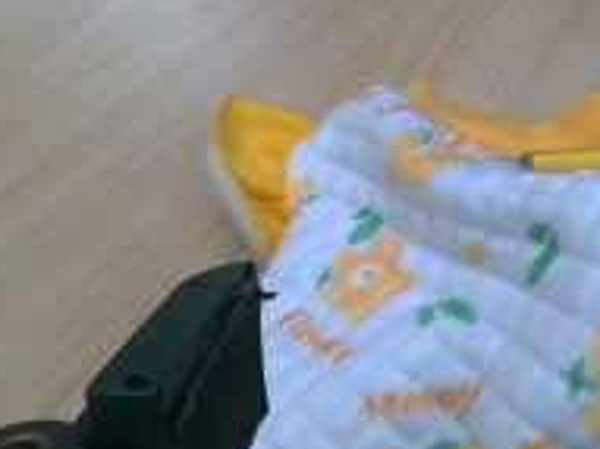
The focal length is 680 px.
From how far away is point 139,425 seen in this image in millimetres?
70

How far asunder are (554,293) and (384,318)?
0.050 metres

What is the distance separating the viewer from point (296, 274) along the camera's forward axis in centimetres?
20.4

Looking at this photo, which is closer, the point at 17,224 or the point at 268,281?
the point at 268,281

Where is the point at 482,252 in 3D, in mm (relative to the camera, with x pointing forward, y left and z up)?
(167, -46, -7)

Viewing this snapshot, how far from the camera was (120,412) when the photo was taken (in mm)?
70

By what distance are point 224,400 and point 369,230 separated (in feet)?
0.413

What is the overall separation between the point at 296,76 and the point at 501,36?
0.291ft

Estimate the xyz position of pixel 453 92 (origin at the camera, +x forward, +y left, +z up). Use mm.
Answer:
(274, -63, 53)

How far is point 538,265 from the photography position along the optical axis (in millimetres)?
149

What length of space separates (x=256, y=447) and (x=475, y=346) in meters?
0.058

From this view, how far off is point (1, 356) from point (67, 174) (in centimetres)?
7.4

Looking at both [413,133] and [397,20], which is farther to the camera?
[397,20]

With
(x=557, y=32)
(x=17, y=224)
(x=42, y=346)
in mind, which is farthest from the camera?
(x=557, y=32)

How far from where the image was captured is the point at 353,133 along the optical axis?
22.4 cm

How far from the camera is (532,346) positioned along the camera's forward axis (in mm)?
139

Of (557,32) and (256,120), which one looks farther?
(557,32)

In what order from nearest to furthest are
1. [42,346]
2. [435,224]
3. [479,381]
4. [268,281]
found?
[479,381] → [435,224] → [268,281] → [42,346]

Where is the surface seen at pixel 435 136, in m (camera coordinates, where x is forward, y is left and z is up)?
(0.201, -0.041, 0.026)

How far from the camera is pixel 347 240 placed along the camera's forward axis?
20.8 centimetres

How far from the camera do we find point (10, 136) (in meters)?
0.289

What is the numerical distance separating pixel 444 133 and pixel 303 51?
0.354 feet

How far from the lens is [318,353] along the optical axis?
0.583 feet
